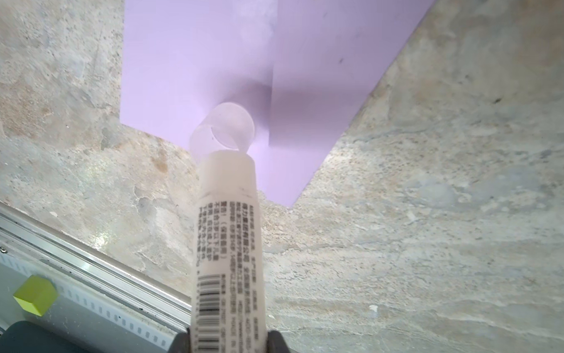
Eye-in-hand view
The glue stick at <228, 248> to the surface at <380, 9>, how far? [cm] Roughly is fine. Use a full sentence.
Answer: From the glue stick at <228, 248> to the surface at <380, 9> it is 9 cm.
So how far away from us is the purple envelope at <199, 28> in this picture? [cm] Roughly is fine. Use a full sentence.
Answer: The image puts the purple envelope at <199, 28> at a depth of 12 cm.
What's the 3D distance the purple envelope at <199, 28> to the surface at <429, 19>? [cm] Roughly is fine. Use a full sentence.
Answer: A straight line from the purple envelope at <199, 28> to the surface at <429, 19> would be 9 cm long.
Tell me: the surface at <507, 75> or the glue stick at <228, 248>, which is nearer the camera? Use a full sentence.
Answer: Of the surface at <507, 75> and the glue stick at <228, 248>, the one in front from the camera's view is the glue stick at <228, 248>.
